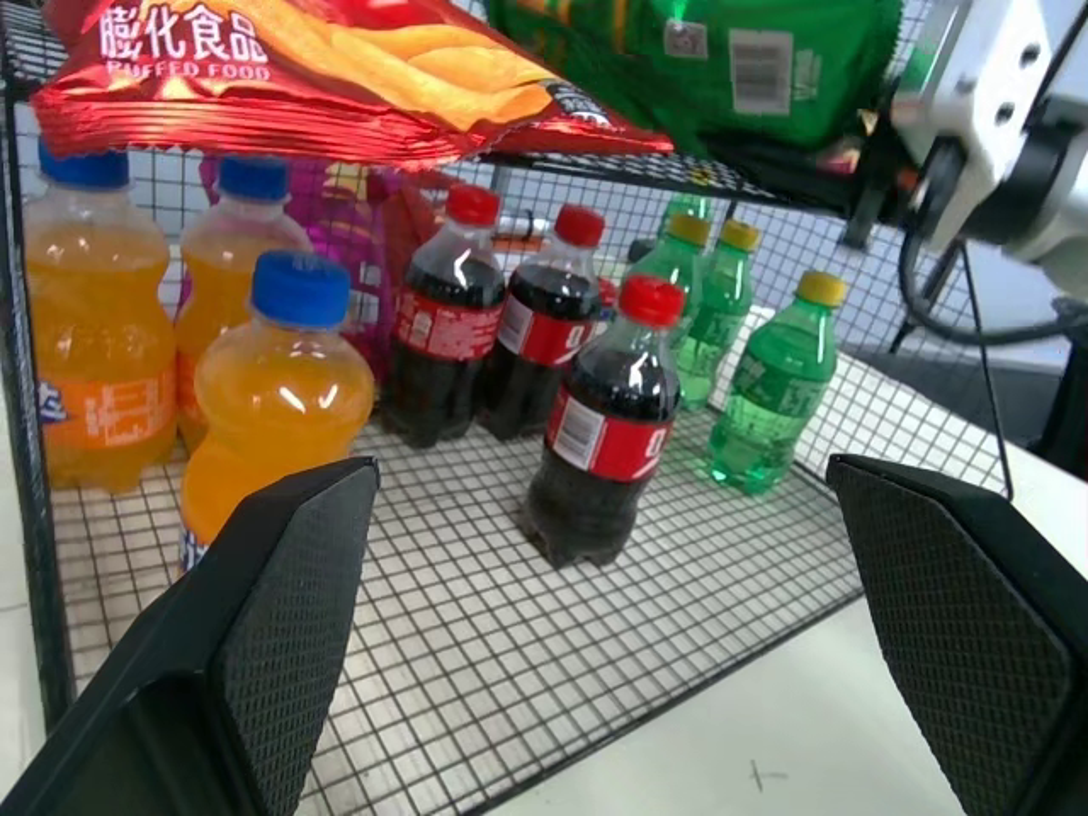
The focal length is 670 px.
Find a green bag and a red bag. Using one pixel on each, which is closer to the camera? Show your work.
Green bag: pixel (733, 60), depth: about 25.1 cm
Red bag: pixel (322, 79), depth: about 13.8 cm
Compare the depths: 13.8 < 25.1
Closer to the camera: red bag
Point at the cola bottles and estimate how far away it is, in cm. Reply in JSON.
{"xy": [594, 424], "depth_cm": 31.3}
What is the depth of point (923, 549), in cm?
7.8
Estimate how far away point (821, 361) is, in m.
0.422
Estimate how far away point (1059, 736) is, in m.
0.061
